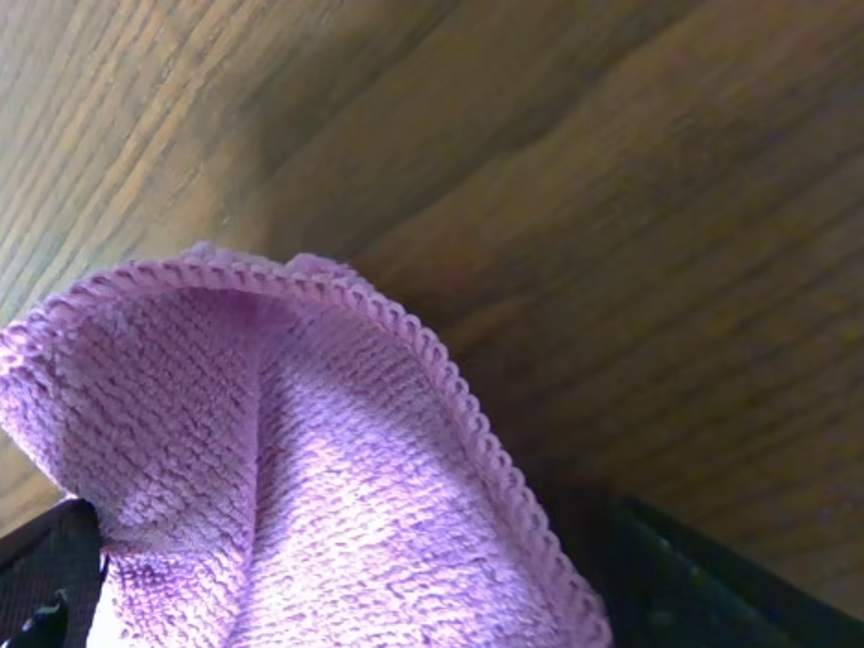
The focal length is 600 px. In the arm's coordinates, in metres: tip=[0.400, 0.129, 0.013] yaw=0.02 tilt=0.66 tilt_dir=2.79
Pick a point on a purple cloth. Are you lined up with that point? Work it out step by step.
Purple cloth: pixel (229, 396)
Spot straight below the gripper: (380, 517)
Gap right in the image: about -0.025 m
Gap up in the image: about 0.019 m
Image right, in the arm's axes = (cos(yaw), sin(yaw)) = (cos(0.02), sin(0.02)) = (1.000, 0.020)
Image up, in the arm's axes = (-sin(yaw), cos(yaw)) = (-0.020, 1.000)
Move = gap right * image right + gap up * image up = -0.025 * (1.000, 0.020) + 0.019 * (-0.020, 1.000) = (-0.025, 0.018) m
Goal = tip + move = (0.400, 0.129) + (-0.025, 0.018) = (0.375, 0.147) m
Length of the move = sqrt((-0.025)^2 + 0.018^2) = 0.031 m
Lined up (within 0.02 m)? 0.031 >= 0.02, so no
